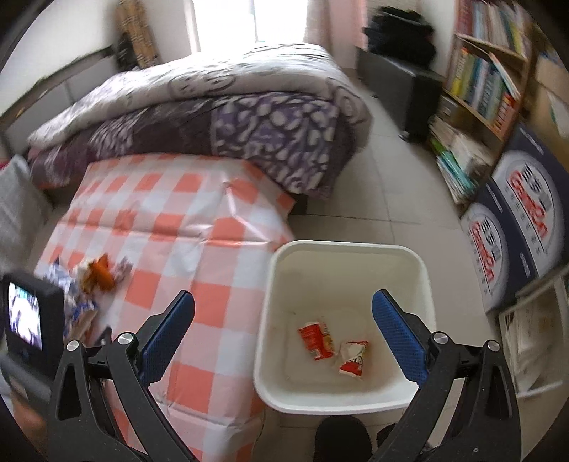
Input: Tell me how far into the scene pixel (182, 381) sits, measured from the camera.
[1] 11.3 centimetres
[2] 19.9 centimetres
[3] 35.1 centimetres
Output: 2
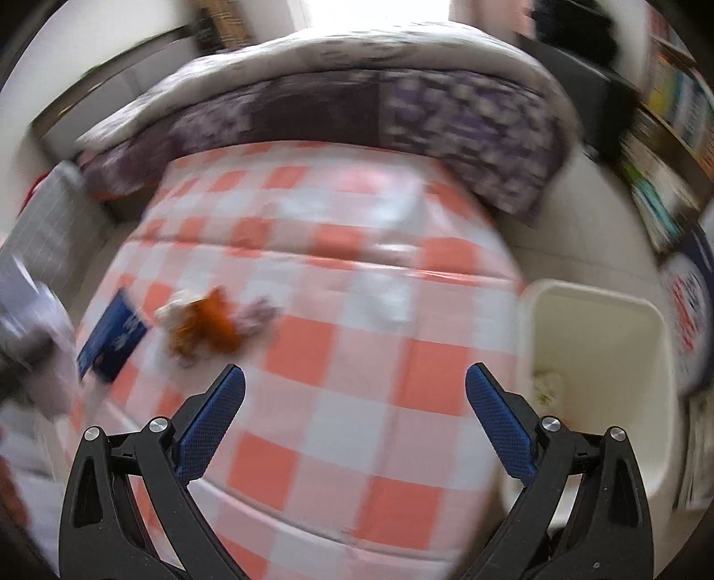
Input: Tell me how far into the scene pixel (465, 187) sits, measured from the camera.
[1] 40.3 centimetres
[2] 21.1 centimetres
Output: 1
